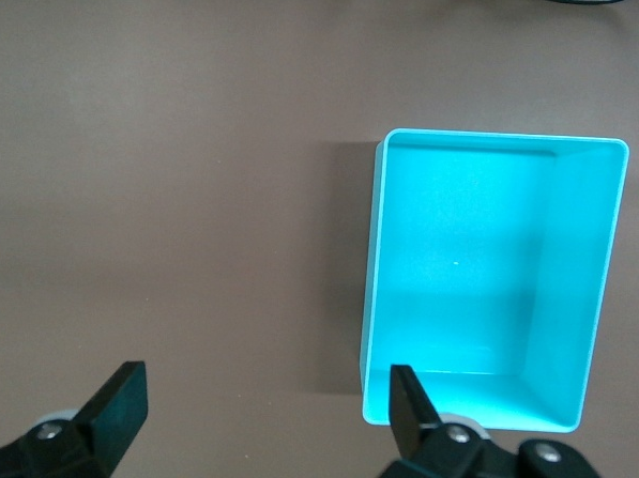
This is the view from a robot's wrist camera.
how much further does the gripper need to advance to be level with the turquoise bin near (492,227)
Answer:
13.9 in
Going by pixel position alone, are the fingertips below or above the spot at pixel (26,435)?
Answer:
Above
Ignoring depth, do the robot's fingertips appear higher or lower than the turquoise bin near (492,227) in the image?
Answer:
Lower
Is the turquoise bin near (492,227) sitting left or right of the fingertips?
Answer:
Right
